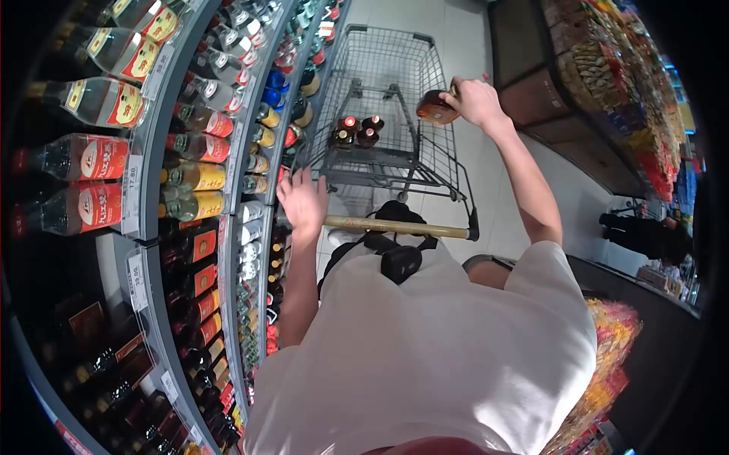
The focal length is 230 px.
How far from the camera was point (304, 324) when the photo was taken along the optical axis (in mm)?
436

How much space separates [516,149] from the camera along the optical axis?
0.317 meters

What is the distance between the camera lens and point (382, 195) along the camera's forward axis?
136.4 cm

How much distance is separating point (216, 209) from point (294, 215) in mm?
239

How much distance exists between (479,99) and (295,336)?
589mm

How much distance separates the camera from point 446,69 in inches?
47.41

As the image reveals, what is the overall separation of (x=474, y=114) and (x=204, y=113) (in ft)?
1.895

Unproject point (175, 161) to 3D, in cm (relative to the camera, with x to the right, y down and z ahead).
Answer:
(-44.9, -17.2, 44.0)

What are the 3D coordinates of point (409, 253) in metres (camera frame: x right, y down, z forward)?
(0.097, 0.043, 0.407)

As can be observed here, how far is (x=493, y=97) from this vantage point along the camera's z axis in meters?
0.337

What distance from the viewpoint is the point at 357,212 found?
1498mm

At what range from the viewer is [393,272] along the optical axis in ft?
1.243

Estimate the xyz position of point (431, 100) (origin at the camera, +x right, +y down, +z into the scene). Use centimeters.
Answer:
(18.5, -31.5, 48.1)

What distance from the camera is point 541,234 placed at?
0.332m

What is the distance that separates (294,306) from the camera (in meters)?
0.432
